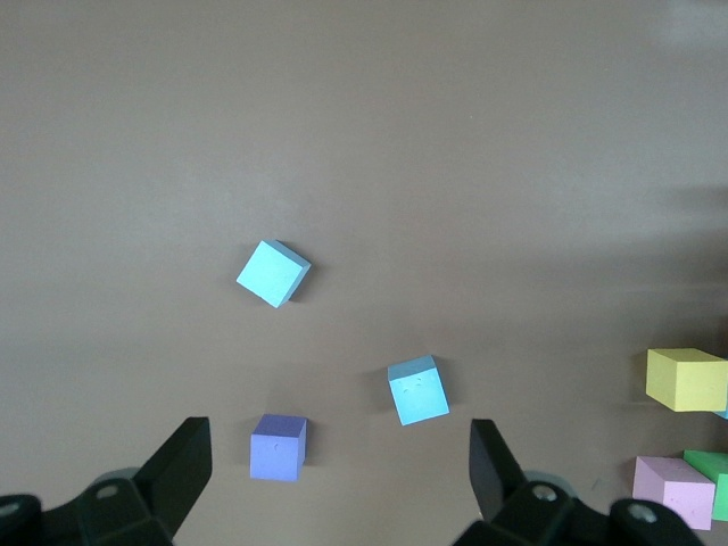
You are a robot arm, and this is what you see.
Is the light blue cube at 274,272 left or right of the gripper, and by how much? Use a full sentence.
Laterally, the light blue cube at 274,272 lies away from the gripper tips by 4.0 in left.
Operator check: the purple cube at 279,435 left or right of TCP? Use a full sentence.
In the photo, the purple cube at 279,435 is found to the left of the gripper.
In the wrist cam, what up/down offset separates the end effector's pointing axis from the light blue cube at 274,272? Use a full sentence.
On the wrist cam picture, the light blue cube at 274,272 is away from where the fingers aim, vertically, by 1.4 in up.
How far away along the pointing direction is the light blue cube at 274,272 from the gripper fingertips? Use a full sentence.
Along the gripper's pointing direction, the light blue cube at 274,272 lies ahead of the fingertips by 14.4 in.
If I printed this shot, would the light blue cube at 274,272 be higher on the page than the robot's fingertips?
Yes.
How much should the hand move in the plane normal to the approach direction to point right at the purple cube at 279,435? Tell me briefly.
It's 4.0 in left and 6.7 in down.
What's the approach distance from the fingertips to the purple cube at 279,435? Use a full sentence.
The fingertips would come level with the purple cube at 279,435 after a forward move of 14.8 in.
